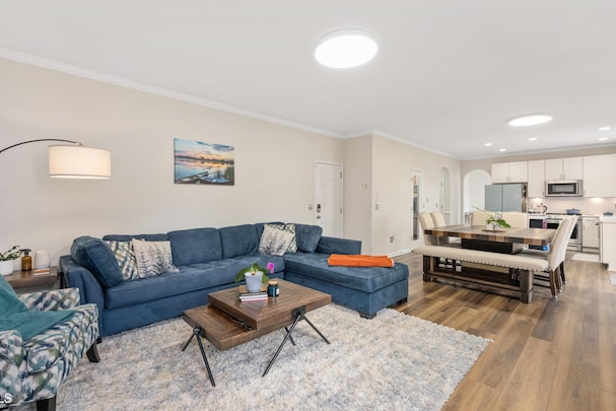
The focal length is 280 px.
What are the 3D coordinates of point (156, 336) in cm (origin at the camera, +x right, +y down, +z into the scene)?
(-133, 115, 248)

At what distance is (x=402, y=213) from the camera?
635 cm

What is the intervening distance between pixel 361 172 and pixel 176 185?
11.3ft

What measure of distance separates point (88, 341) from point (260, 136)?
3402 mm

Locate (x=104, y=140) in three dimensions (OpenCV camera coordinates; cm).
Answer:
(-224, -71, 306)

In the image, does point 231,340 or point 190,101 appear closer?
point 231,340

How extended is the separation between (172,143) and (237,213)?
133cm

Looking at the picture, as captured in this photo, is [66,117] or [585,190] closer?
[66,117]

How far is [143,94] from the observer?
3338 millimetres

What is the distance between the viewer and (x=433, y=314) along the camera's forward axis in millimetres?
3066

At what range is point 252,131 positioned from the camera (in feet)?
14.5

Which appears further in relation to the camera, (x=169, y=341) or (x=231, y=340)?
(x=169, y=341)

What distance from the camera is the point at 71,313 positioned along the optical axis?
1819mm

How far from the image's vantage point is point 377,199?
18.3 feet

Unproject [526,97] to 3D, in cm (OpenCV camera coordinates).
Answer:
(277, -137, 364)

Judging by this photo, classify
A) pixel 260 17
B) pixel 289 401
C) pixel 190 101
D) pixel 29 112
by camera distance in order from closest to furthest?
pixel 289 401 < pixel 260 17 < pixel 29 112 < pixel 190 101

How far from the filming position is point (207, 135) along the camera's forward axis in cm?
390

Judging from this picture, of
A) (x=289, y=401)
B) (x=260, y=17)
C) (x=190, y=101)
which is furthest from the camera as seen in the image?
(x=190, y=101)

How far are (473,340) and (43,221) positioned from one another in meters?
4.14

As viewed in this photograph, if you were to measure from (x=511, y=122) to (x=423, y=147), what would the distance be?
2544 mm

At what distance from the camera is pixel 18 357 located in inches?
54.1

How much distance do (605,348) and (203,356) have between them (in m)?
3.16

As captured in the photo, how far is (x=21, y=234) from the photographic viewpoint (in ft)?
8.62
